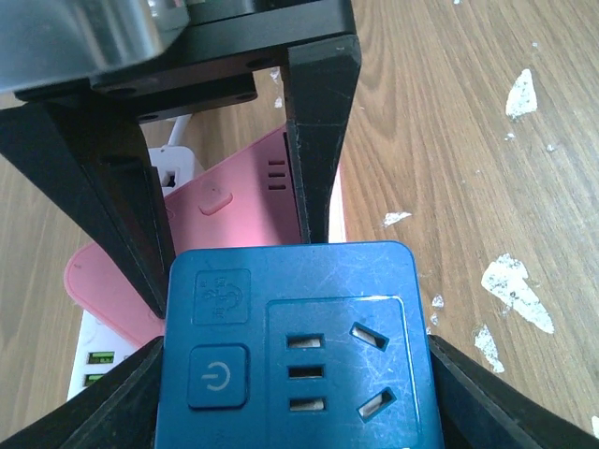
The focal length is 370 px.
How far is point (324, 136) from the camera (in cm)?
10.3
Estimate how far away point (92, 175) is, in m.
0.100
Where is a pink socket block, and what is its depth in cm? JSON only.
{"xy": [238, 205], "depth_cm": 15.7}
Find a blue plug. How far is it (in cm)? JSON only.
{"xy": [296, 348], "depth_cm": 8.0}
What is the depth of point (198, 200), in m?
0.157
